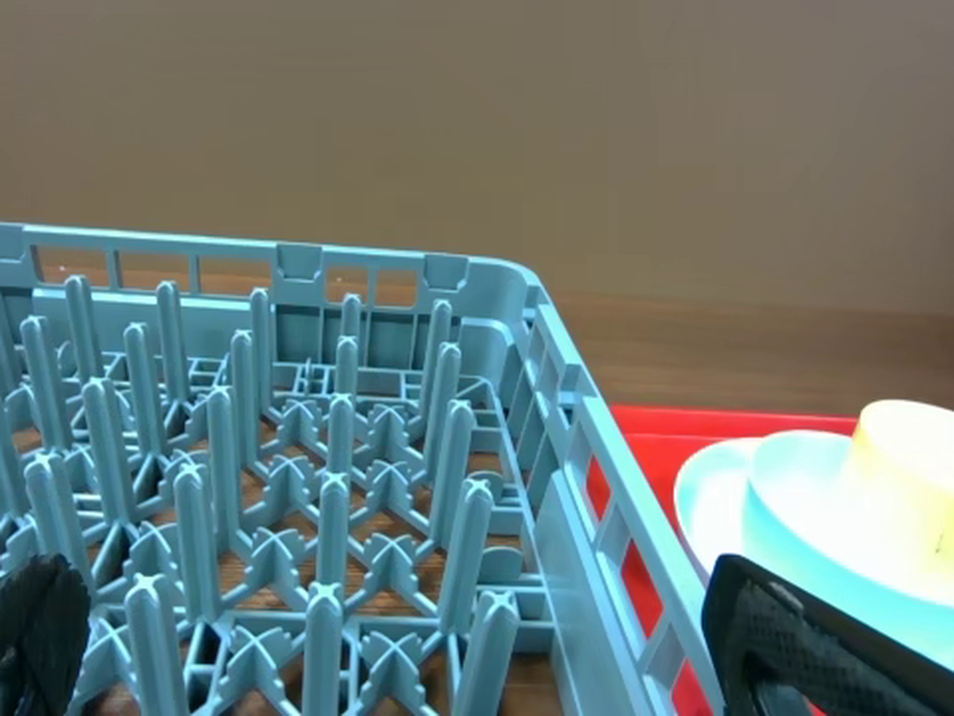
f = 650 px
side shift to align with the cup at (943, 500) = 22 cm to the right
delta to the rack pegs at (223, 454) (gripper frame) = 8 cm to the left, 9 cm down, 17 cm forward
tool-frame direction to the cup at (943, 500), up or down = down
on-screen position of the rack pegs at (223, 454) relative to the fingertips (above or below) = above
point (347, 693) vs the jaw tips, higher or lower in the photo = lower
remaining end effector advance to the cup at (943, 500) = 14 cm
